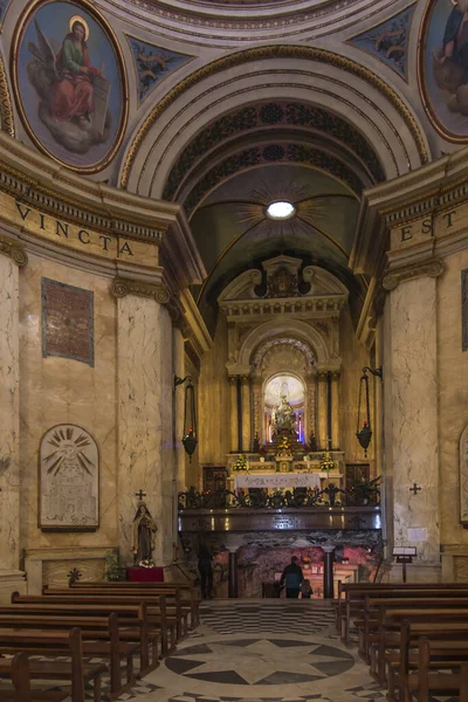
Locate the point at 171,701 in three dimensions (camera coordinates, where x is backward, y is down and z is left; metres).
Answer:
(-7.01, 3.24, 0.58)

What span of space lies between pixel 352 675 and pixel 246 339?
18667 mm

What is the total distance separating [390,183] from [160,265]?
5.14 m

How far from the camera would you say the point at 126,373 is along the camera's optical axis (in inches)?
586

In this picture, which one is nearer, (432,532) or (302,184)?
(432,532)

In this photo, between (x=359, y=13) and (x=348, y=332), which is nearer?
(x=359, y=13)

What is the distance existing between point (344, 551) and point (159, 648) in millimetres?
11741

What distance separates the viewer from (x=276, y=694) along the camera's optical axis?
23.7 ft

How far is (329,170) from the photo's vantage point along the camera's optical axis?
1961 centimetres

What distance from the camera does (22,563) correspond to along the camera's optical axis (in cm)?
1267

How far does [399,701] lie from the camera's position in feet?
21.6

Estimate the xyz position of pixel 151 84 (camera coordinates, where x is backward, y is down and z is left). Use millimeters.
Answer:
(-16172, -5684, 1762)

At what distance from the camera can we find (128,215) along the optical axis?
1530 cm

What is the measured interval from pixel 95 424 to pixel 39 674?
8.76 meters

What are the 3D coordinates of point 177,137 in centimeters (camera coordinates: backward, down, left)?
(-1638, -462, 123)

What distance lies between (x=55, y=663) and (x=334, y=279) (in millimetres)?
21114

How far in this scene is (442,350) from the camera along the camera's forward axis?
545 inches

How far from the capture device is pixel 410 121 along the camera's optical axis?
15102 mm

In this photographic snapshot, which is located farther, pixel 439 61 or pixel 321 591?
pixel 321 591

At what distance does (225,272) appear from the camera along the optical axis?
85.9 feet

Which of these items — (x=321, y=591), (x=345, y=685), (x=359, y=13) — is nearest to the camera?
(x=345, y=685)

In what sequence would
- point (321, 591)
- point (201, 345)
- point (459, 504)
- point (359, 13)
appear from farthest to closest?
1. point (201, 345)
2. point (321, 591)
3. point (359, 13)
4. point (459, 504)

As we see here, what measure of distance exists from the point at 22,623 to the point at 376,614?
412 centimetres
